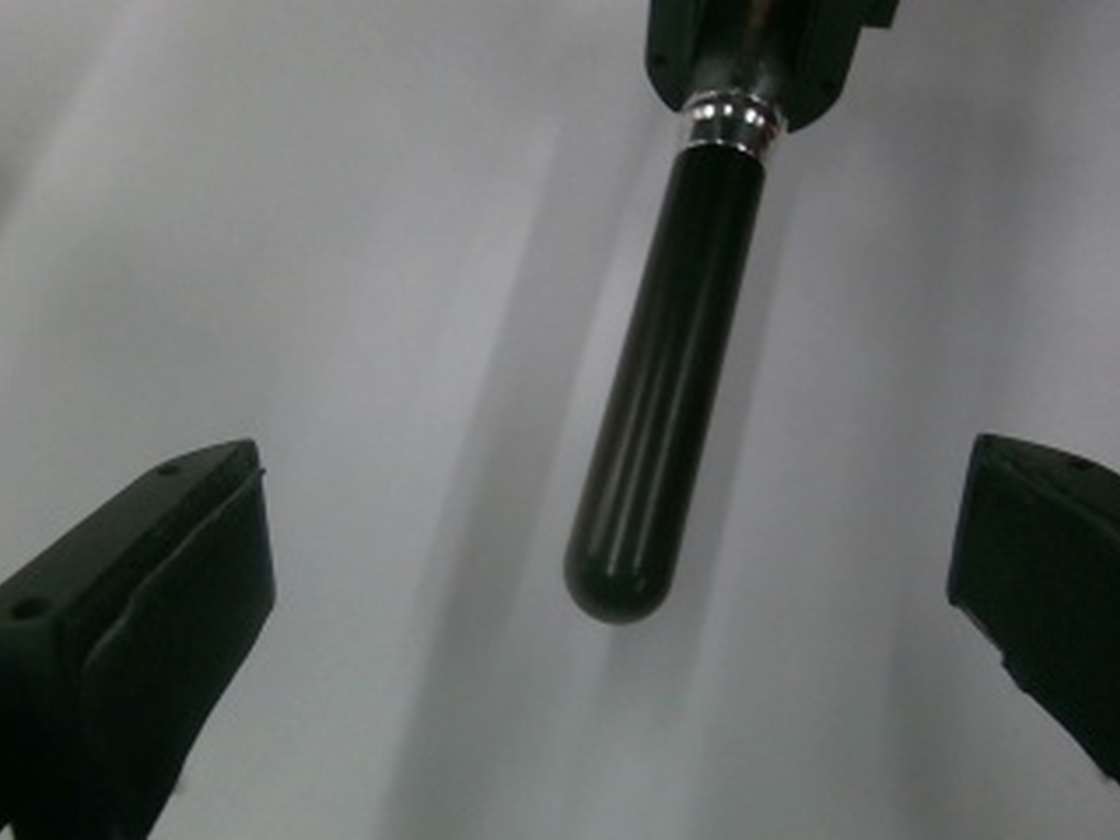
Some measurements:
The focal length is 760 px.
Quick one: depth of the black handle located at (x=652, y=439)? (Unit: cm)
Roughly 11.3 cm from the viewpoint.
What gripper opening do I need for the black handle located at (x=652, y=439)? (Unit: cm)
I'd put it at 1.5 cm.
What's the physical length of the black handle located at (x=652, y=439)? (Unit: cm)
Around 7.9 cm, longest side.
